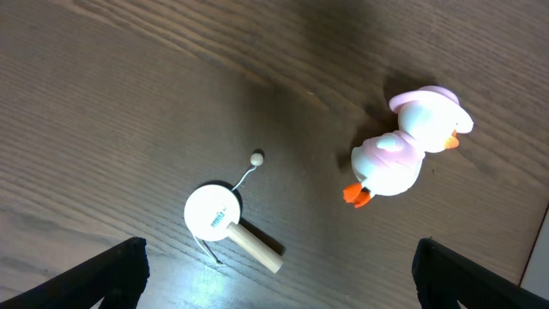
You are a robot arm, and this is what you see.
Gripper fixed: must the wooden handle move left to align with it? (Y/N) -> N
In the photo, is the wooden handle further right or further left than the pink-and-white toy? -> Left
is the pink-and-white toy down or up from the wooden handle in the frame -> Up
do the fingertips overshoot the wooden handle when the gripper goes 7 cm forward? (Y/N) -> N
